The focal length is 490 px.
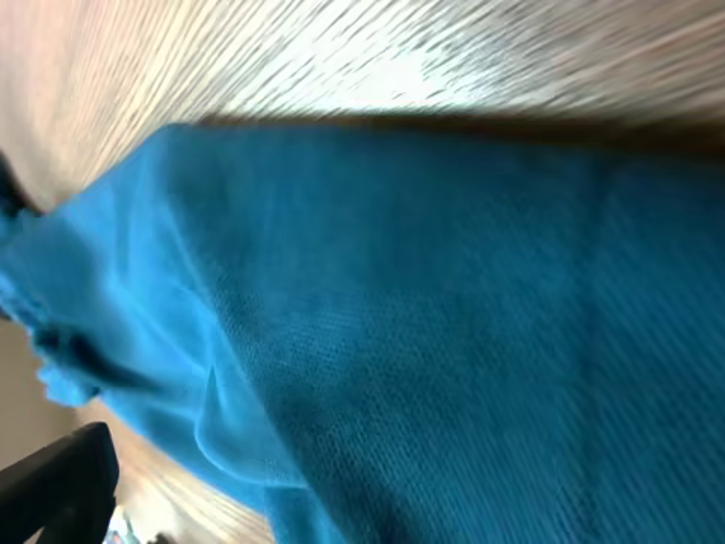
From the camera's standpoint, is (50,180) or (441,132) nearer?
(441,132)

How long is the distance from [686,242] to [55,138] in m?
0.329

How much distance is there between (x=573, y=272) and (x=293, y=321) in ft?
0.194

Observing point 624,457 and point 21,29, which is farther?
point 21,29

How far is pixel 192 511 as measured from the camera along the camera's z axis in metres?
0.410

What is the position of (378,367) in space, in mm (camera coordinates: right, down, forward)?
(3, 19, 96)

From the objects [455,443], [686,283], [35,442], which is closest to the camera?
[686,283]

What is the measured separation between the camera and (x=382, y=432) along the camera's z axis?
0.095 metres

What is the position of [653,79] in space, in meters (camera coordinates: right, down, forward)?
(0.039, -0.026, 0.065)

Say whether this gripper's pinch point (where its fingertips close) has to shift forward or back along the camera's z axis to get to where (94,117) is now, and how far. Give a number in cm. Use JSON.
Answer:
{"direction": "forward", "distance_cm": 13.1}

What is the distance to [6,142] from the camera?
15.90 inches

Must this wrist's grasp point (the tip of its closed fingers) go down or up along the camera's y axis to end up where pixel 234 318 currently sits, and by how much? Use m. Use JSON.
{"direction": "up", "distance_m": 0.023}

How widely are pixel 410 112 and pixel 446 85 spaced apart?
0.40 inches

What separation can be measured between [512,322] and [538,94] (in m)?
0.036

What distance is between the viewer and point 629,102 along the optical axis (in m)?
0.069

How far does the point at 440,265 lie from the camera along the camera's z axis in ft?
0.293

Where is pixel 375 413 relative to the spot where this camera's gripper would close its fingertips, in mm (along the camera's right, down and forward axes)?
(4, -7, 1)

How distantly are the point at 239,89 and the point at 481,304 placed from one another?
92mm

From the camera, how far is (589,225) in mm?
71

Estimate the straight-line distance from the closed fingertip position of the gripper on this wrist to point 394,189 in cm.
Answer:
5.1

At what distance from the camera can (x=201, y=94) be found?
0.149 m

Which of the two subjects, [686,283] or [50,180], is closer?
[686,283]

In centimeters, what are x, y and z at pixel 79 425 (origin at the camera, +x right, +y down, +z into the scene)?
(-51.1, 27.7, 87.2)

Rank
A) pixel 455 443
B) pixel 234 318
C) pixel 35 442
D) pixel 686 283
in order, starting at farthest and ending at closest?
1. pixel 35 442
2. pixel 234 318
3. pixel 455 443
4. pixel 686 283

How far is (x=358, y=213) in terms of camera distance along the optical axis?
10.1 centimetres

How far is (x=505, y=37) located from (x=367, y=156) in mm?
35

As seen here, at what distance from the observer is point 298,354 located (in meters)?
0.107
